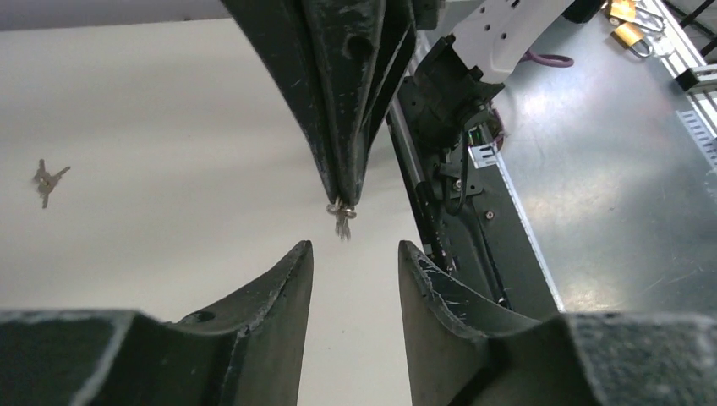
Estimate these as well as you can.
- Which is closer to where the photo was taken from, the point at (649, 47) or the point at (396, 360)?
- the point at (396, 360)
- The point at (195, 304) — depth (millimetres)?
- 394 mm
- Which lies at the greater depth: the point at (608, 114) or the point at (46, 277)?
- the point at (608, 114)
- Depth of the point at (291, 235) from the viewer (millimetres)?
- 436 mm
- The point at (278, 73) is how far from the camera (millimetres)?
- 119 mm
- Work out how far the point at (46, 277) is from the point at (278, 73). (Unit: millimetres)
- 427 mm
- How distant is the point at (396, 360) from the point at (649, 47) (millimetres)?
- 687 mm
